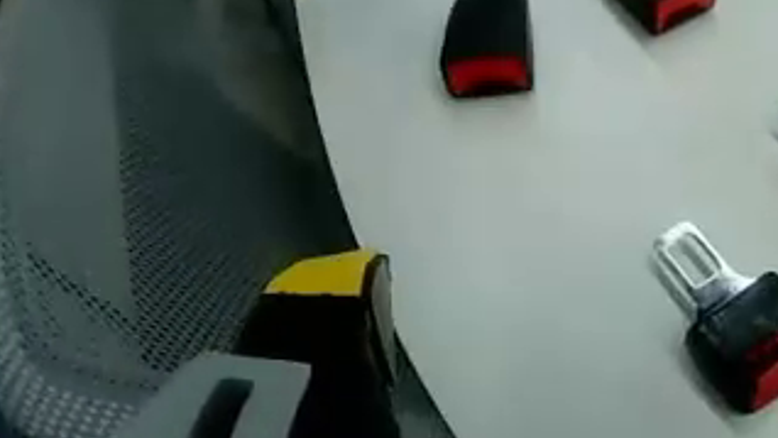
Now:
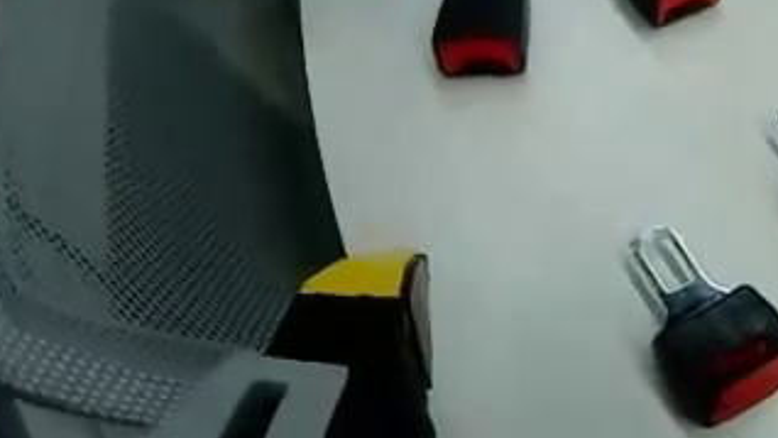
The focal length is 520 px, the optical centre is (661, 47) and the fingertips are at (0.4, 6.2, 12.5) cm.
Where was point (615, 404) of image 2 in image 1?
[649, 400]
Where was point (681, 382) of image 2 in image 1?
[718, 373]
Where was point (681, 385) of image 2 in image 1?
[718, 375]
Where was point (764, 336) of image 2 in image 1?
out of view
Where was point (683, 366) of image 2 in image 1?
[718, 357]
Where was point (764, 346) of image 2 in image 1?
out of view
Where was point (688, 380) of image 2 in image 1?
[725, 370]
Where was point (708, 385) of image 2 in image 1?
[745, 372]
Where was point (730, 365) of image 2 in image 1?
[764, 351]
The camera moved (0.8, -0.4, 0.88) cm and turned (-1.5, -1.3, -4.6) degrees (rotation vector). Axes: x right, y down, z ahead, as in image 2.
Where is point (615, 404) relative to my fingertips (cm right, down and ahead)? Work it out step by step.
Same point in image 1: (649, 400)
Lens distortion: too large to triangulate
Estimated depth ≈ 17.8 cm
Right of the camera ≈ -1.9 cm
Down from the camera ≈ 14.8 cm
Offset = (right, down, depth) - fingertips = (-1.9, 14.8, 17.8) - (0.4, 6.2, 12.5) = (-2.3, 8.6, 5.3) cm
Between the fingers? no
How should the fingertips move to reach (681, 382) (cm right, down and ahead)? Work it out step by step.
Same point in image 1: (718, 373)
Lens distortion: too large to triangulate
Estimated depth ≈ 17.5 cm
Right of the camera ≈ 0.8 cm
Down from the camera ≈ 13.3 cm
Offset = (right, down, depth) - fingertips = (0.8, 13.3, 17.5) - (0.4, 6.2, 12.5) = (0.4, 7.1, 5.0) cm
Between the fingers? no
